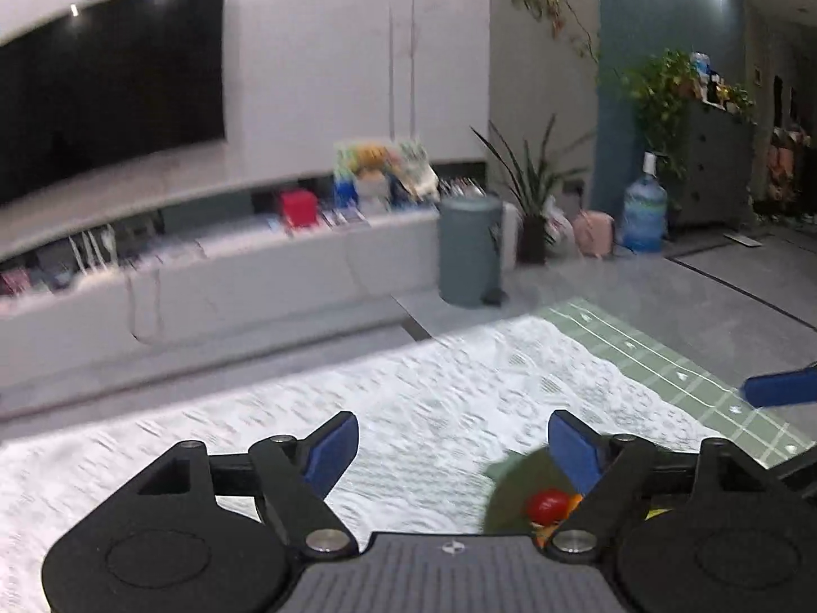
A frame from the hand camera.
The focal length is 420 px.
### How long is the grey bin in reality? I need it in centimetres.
42.2 centimeters.

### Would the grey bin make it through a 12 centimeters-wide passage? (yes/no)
No.

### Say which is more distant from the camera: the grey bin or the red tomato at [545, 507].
The grey bin.

